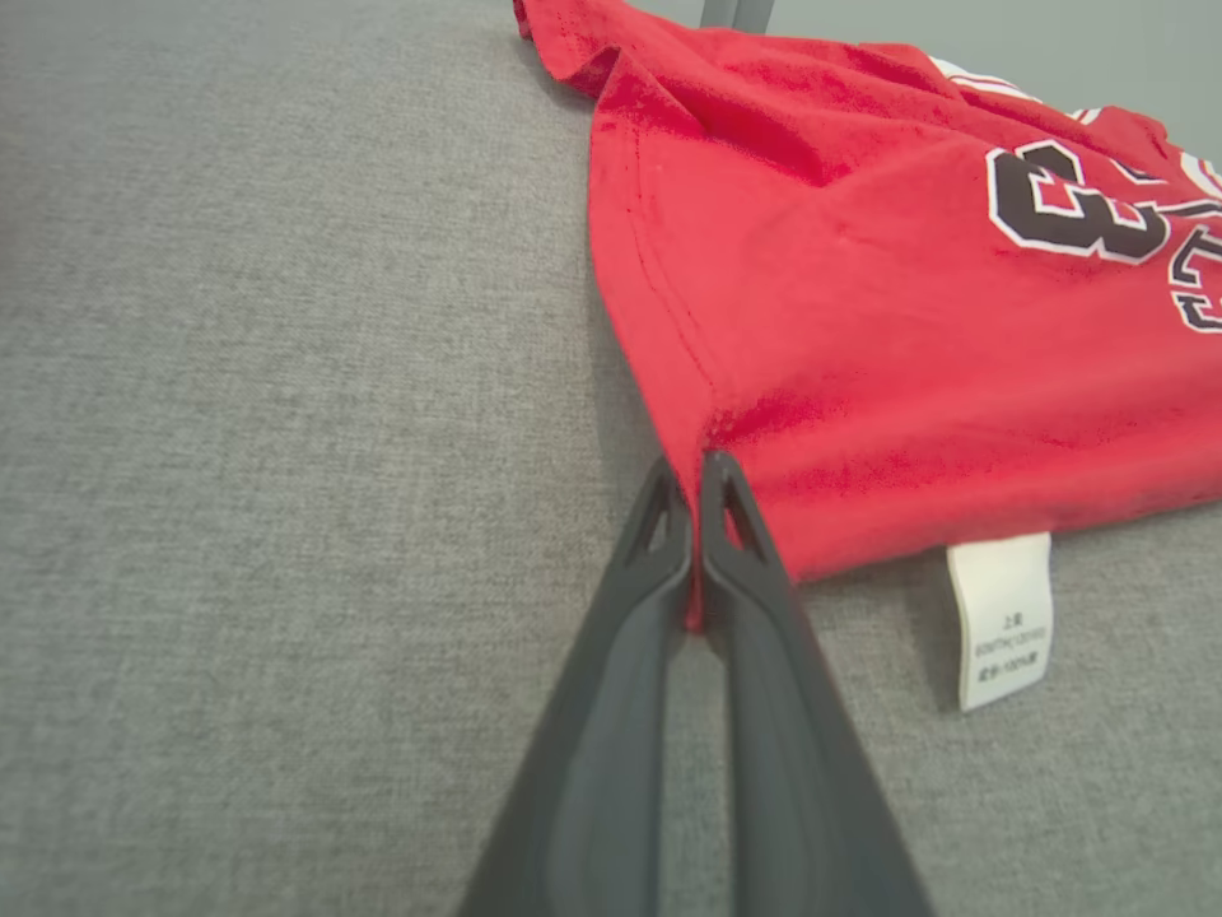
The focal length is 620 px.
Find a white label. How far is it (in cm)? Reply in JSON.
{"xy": [996, 568], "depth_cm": 13.5}
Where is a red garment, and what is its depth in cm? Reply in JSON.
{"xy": [961, 303], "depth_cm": 20.0}
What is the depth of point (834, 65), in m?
0.278
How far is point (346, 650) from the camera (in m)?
0.104
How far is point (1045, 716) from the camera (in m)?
0.125
